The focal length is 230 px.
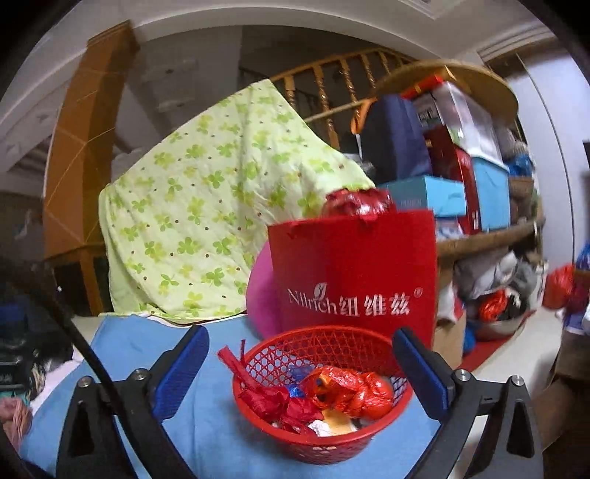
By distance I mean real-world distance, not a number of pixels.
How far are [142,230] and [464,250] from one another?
4.859 ft

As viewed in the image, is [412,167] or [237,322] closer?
[412,167]

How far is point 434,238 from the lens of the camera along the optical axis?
12.34 inches

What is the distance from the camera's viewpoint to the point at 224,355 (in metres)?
0.266

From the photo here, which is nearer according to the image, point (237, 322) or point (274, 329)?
point (274, 329)

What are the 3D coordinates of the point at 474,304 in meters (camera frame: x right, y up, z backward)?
(0.964, -0.248, -0.947)

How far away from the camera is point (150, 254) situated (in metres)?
1.029

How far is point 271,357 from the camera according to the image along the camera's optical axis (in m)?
0.354

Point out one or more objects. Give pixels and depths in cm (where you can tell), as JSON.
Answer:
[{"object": "pink cushion", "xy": [263, 299], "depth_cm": 63.3}, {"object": "red mesh basket", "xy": [369, 439]}, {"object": "red paper bag", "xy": [354, 280], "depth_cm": 37.4}, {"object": "green-patterned quilt", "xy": [206, 221], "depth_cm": 114.1}]

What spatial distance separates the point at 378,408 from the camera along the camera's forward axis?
20.8 centimetres

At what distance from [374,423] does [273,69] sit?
4.627 meters

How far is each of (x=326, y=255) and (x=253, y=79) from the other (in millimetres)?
4146

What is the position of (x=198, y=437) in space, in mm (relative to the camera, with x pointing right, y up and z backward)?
(-174, -311, -271)

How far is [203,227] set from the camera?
3.730ft

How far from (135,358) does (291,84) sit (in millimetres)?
1838

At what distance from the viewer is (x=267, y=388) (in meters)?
0.227

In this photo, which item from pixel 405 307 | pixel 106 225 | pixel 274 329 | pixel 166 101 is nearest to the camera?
pixel 405 307

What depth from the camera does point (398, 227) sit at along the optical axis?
1.071 feet
